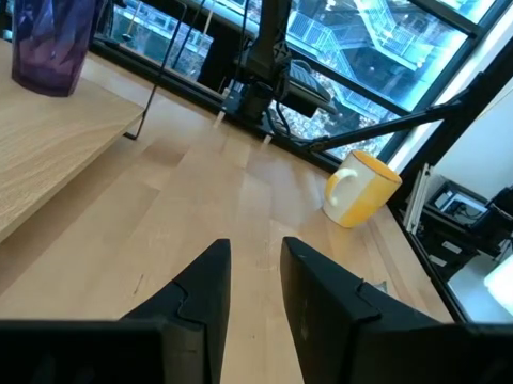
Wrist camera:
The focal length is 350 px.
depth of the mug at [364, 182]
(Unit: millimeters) It's 494 mm away.
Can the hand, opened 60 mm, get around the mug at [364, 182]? Nope
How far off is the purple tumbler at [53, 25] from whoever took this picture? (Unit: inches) Looks like 13.1 in.
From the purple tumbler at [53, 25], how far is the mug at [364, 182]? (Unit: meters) Close to 0.427 m.
